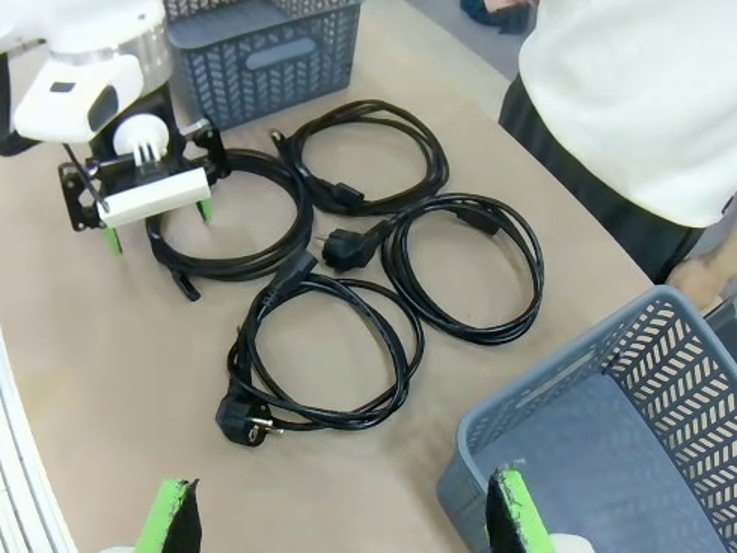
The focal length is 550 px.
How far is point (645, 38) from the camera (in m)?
0.410
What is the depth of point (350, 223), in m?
0.531
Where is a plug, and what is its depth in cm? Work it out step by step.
Pixel: (243, 418)
Endpoints: (218, 406), (268, 431)
Size in the image = √((268 - 218)² + (431 - 406)²) = 56 px
True size ≈ 4.3 cm
Distance = focal length · true size / size in the image = 550 · 4.3 / 56 = 42.2 cm
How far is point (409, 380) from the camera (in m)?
0.453
